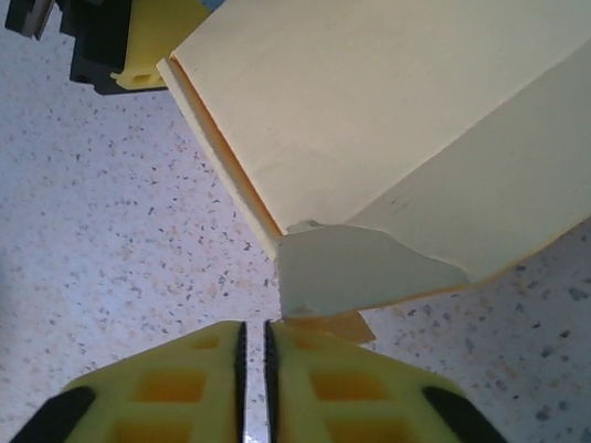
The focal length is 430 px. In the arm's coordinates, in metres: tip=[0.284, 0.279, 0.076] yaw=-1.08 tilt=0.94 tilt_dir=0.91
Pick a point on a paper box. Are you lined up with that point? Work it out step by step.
Paper box: pixel (393, 106)
Spot straight below the gripper: (351, 344)
Offset right in the picture ≈ 0.032 m
Offset up in the picture ≈ 0.061 m
Picture right, in the arm's axes = (cos(yaw), sin(yaw)) = (cos(-1.08), sin(-1.08)) = (0.471, -0.882)
Picture up, in the arm's axes = (-sin(yaw), cos(yaw)) = (0.882, 0.471)
Move = offset right × picture right + offset up × picture up = 0.032 × (0.471, -0.882) + 0.061 × (0.882, 0.471) = (0.069, 0.001) m
New position = tip + move = (0.284, 0.279) + (0.069, 0.001) = (0.353, 0.280) m
Length of the move = √(0.069² + 0.001²) = 0.069 m
Lined up (within 0.02 m)? 0.069 ≥ 0.02, so no
